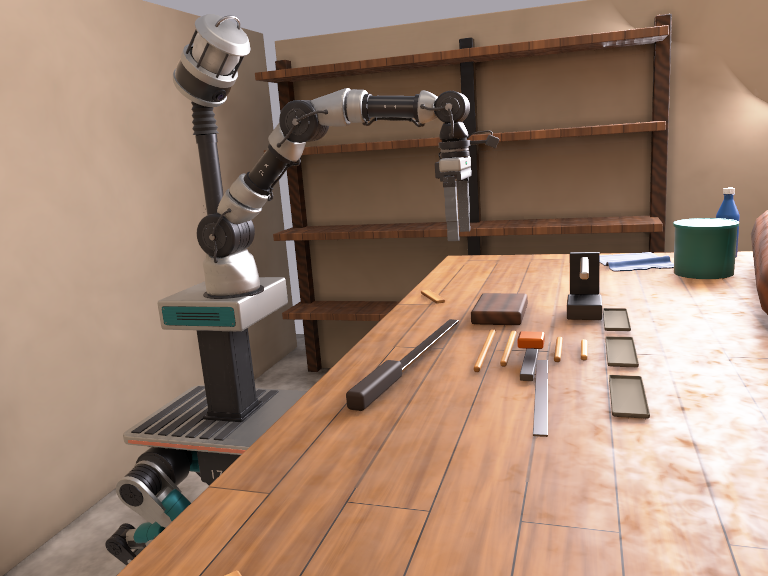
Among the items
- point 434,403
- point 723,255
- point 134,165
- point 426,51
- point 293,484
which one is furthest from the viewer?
point 426,51

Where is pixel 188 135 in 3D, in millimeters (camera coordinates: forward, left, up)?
(2791, 864, 674)

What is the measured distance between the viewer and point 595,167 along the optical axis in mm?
2795

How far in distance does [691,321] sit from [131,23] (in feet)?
7.353

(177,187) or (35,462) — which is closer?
(35,462)

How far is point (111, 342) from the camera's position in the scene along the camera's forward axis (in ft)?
7.675

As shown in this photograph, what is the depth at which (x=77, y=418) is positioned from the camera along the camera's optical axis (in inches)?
85.95

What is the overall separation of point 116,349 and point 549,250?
190.8 centimetres

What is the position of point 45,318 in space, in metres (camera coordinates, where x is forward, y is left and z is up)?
(2.053, 1.101, -0.099)

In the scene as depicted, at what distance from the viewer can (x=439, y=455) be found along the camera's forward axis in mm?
913

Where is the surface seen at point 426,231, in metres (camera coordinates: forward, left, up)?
(2.846, -0.192, 0.255)

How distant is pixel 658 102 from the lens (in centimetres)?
260.7

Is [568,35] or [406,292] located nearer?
[568,35]

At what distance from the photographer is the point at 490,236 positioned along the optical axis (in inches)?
118.41

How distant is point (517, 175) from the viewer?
2.903 metres

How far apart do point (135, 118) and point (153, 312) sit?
0.768m

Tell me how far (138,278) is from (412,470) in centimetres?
191.3

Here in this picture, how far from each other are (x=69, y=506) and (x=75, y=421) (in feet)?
0.936

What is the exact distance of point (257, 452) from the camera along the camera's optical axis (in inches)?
37.89

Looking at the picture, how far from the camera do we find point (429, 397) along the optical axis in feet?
3.664

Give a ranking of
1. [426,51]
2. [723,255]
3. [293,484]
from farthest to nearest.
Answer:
[426,51] → [723,255] → [293,484]

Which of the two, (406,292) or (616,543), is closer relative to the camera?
(616,543)

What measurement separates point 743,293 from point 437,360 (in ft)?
2.873
